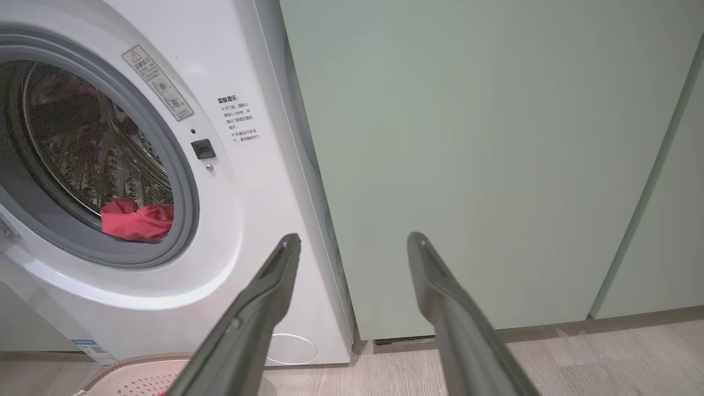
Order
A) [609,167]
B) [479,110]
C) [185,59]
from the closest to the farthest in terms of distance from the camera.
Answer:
[185,59], [479,110], [609,167]

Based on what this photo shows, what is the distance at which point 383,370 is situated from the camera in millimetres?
569

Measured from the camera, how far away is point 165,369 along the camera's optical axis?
1.654 feet

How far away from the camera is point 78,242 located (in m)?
0.439

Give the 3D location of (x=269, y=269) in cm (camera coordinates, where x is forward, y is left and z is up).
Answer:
(8.9, 2.8, -1.6)

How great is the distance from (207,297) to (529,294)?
1.798 ft

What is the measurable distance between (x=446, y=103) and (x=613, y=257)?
0.375 metres

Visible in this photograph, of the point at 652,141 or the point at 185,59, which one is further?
the point at 652,141

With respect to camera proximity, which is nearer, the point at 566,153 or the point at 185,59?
the point at 185,59

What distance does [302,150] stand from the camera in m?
0.334

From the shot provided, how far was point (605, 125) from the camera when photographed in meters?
0.303

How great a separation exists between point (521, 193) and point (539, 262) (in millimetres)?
138

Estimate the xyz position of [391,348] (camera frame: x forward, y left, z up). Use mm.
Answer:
(606, -85, -286)

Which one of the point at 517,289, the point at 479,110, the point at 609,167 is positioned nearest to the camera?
the point at 479,110

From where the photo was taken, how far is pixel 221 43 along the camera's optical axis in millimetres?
253

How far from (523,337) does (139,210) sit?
0.816 metres

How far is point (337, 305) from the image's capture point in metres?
0.474

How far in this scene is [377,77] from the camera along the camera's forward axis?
28.0 centimetres

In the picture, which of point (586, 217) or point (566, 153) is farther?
point (586, 217)

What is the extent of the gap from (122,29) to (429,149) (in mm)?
350

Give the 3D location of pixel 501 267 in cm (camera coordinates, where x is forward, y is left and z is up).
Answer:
(42.2, -23.3, -7.3)

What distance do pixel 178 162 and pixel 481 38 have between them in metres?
0.375

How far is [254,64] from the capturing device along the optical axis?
0.871 ft
